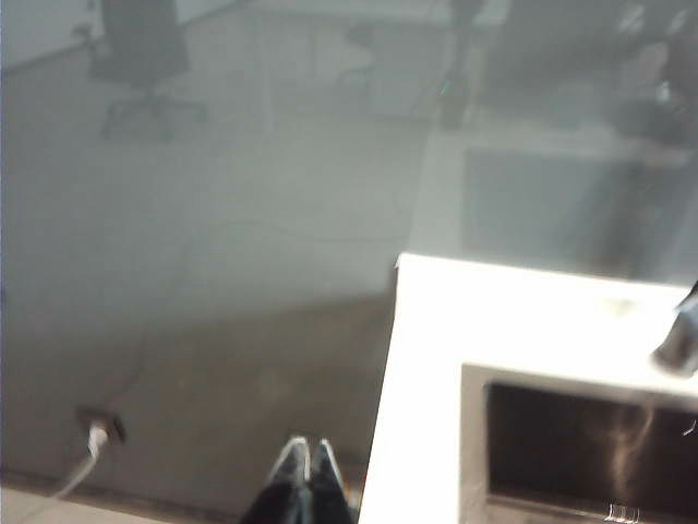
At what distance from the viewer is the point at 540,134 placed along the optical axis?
533mm

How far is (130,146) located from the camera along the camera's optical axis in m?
0.63

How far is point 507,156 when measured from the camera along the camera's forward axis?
0.55 metres

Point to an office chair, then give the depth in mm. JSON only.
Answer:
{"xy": [140, 56], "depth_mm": 559}

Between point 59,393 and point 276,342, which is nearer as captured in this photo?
point 276,342

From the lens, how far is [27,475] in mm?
1201

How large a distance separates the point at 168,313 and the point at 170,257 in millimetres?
117

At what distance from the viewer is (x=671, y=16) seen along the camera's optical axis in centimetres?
45.0

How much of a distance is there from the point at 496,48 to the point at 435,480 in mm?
416

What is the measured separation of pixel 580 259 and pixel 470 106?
9.37 inches

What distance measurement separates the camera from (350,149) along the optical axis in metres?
0.58

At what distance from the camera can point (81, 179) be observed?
67.2 cm

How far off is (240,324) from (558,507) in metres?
0.51

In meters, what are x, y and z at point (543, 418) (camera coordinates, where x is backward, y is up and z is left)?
(-0.562, -0.175, -0.209)

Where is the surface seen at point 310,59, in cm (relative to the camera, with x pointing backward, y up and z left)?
(-52.9, 21.7, 5.1)

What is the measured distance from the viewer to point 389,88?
0.53m

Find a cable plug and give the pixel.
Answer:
(96, 429)

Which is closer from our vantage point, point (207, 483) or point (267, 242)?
point (267, 242)

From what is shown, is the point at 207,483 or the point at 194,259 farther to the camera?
the point at 207,483
